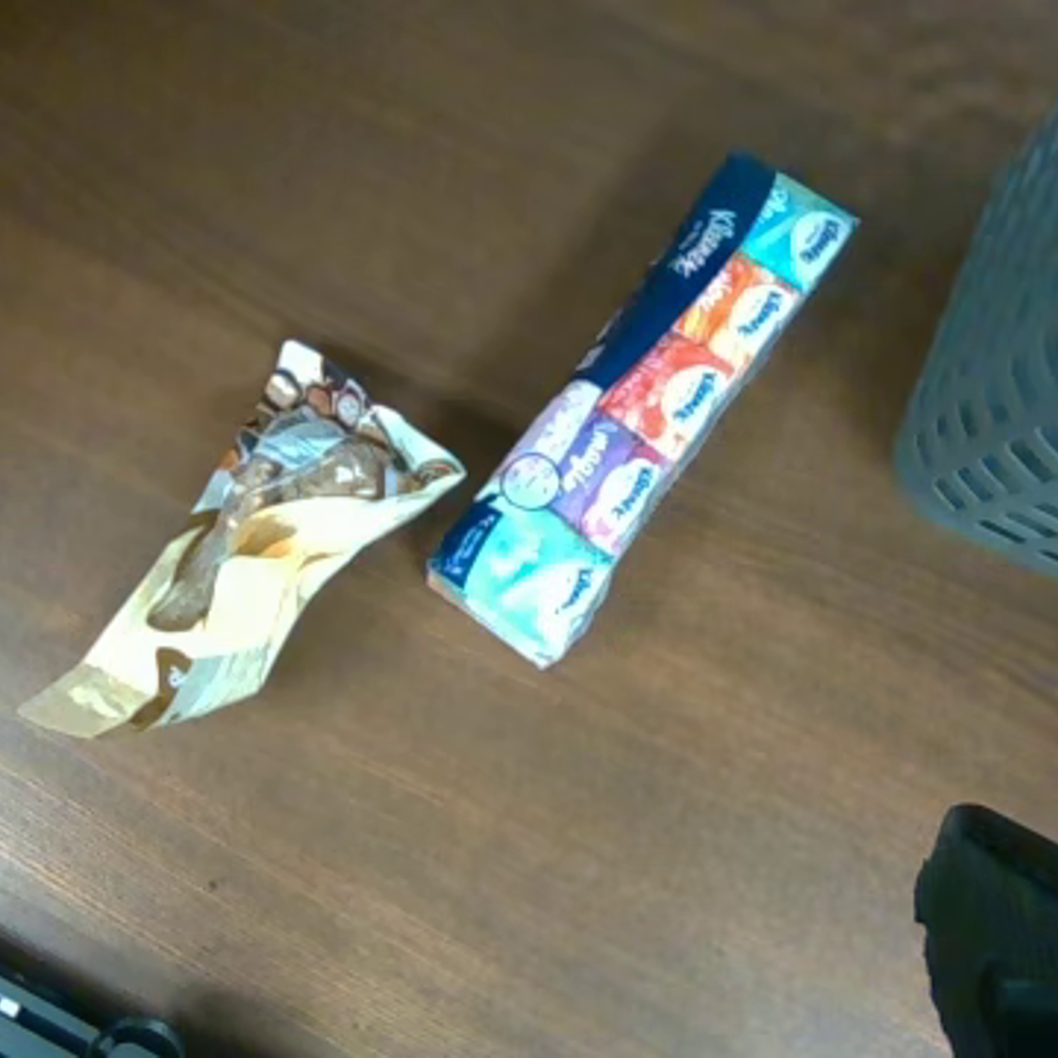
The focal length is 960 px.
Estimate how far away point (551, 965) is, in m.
0.44
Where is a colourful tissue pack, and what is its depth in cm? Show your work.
Position in the image: (533, 548)
Edges: (585, 359), (700, 445)
Span in the image = √((700 − 585)² + (445 − 359)²) = 144 px
Physical span ≈ 6.6 cm
Depth = focal length × physical span ÷ span in the image = 960 × 6.6 ÷ 144 = 44.0 cm
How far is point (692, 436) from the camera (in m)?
0.44
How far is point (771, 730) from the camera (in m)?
0.47
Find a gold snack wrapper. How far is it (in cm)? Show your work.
Position in the image: (330, 474)
Edges: (144, 727), (377, 405)
Span in the image = √((377 − 144)² + (727 − 405)²) = 397 px
Physical span ≈ 17.6 cm
Depth = focal length × physical span ÷ span in the image = 960 × 17.6 ÷ 397 = 42.6 cm
